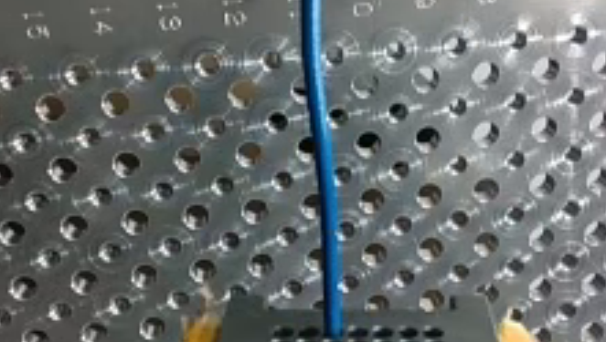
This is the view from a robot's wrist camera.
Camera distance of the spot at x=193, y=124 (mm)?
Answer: 271 mm
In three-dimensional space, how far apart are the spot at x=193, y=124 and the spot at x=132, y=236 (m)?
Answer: 0.044 m
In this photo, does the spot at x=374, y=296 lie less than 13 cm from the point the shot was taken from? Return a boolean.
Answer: False
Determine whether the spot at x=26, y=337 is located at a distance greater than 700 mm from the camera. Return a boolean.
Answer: False
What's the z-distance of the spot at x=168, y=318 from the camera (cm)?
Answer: 29.0 cm
